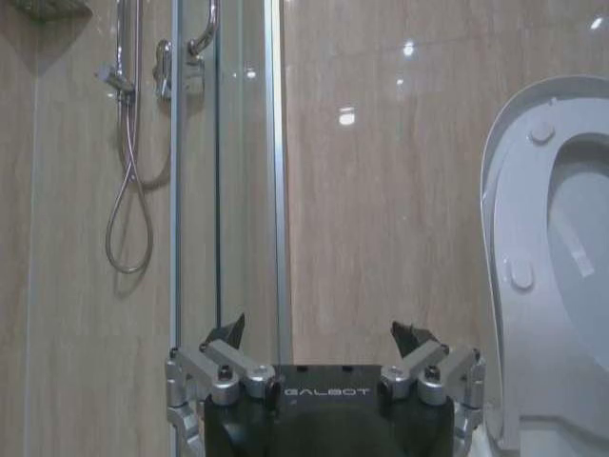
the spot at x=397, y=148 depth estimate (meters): 0.879
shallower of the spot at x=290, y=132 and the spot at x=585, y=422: spot at x=585, y=422
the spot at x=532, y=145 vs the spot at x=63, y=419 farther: spot at x=63, y=419
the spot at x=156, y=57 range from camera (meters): 0.880
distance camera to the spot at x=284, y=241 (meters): 0.866
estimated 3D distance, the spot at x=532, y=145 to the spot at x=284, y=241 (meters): 0.577
